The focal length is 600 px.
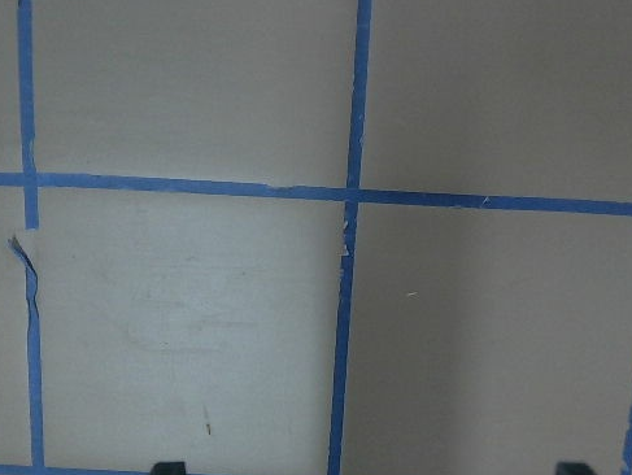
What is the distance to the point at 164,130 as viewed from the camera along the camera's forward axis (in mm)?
448

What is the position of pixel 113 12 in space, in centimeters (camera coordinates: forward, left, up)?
(43.6, 14.4, 16.1)

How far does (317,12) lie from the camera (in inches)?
17.20

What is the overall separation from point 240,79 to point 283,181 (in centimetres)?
7.9

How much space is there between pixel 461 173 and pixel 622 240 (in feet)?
0.45

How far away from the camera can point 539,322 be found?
1.545 ft

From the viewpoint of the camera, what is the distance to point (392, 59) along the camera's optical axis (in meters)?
0.44

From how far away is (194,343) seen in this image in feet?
1.55

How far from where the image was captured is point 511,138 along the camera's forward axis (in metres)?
0.45

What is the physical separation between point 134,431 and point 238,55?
306 mm

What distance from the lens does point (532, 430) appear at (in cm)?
48.4

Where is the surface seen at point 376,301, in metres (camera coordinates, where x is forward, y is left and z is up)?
(0.468, -0.048, -0.050)

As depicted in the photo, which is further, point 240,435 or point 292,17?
point 240,435

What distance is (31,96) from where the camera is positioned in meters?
0.45

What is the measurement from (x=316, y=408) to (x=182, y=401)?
107 millimetres

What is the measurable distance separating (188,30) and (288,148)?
0.11m

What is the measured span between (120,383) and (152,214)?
139 millimetres

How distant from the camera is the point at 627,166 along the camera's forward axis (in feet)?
1.49

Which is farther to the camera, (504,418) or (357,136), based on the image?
(504,418)

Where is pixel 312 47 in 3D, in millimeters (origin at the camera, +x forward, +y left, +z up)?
(440, 3, 137)

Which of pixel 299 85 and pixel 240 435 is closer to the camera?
pixel 299 85
